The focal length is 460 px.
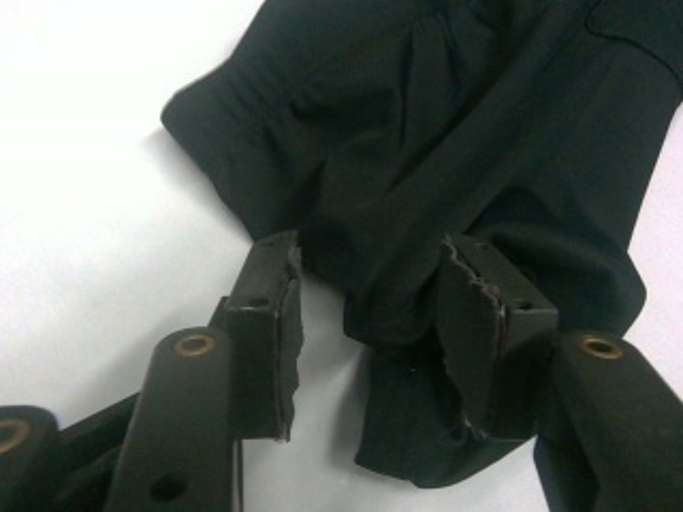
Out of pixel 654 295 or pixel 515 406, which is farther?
pixel 654 295

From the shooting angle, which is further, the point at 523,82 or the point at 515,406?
the point at 523,82

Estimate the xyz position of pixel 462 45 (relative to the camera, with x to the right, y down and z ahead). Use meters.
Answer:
(0.053, -0.092, 0.204)

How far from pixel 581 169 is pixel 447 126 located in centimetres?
6.1

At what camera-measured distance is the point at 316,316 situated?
15.8 cm

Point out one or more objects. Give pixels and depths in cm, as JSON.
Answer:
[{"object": "black cloth", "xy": [470, 137], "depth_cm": 18.5}]

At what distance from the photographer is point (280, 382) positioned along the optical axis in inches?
3.10

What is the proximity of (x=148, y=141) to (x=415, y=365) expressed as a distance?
0.421 feet

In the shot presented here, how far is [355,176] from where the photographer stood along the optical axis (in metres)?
0.172

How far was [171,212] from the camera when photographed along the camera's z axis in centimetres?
16.5

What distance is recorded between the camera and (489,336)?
0.079 meters

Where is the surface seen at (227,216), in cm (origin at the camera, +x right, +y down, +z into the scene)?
(-4.2, -1.4, 16.8)

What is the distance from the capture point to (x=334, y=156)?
17.4cm

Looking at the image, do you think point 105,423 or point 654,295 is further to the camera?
point 654,295

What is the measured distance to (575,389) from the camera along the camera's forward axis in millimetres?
65

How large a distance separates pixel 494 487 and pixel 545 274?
0.082 m

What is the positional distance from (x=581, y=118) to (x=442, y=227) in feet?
0.293

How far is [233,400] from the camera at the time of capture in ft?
0.209
